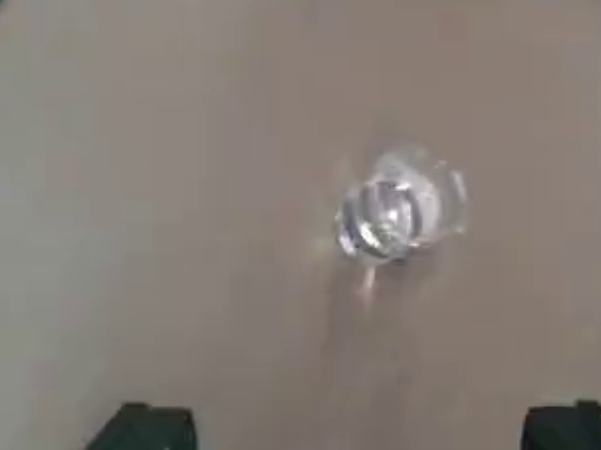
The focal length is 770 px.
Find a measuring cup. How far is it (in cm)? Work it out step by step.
Location: (397, 209)
Edges: (365, 177), (433, 244)
Size in pixels = sqrt((433 - 365)^2 + (244 - 177)^2) = 95 px
Physical size: about 5.3 cm
Depth = focal length * physical size / size in pixels = 770 * 5.3 / 95 = 43.0 cm
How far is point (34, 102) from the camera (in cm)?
35.5
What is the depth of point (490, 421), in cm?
40.9
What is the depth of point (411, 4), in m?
0.472
